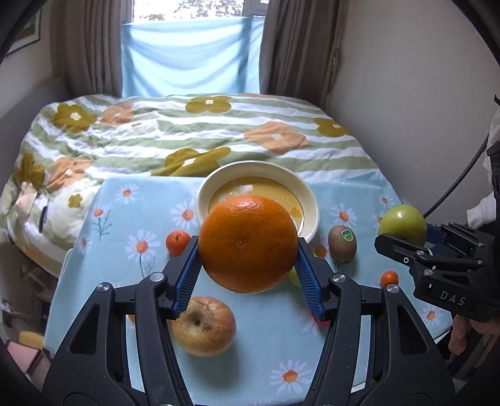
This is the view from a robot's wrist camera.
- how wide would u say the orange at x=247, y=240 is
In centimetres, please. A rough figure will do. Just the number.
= 5
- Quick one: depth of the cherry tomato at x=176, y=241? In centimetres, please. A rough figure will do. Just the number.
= 25
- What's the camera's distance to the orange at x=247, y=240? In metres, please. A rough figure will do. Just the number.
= 0.09
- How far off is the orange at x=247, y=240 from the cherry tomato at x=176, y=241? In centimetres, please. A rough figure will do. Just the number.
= 20
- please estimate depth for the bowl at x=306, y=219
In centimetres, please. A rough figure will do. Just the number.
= 31
